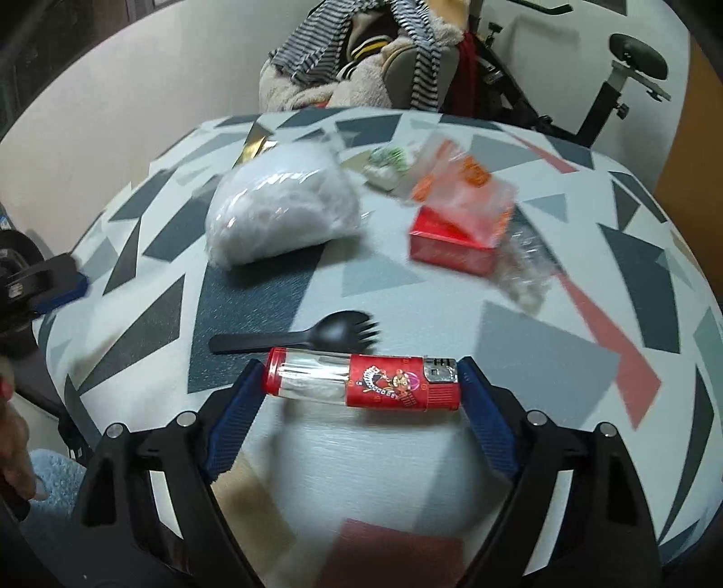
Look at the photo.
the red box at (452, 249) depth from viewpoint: 166 mm
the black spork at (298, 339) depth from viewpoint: 153 mm
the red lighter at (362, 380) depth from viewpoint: 107 mm
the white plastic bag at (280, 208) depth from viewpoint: 161 mm
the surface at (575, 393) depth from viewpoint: 115 mm
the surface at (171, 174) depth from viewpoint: 344 mm
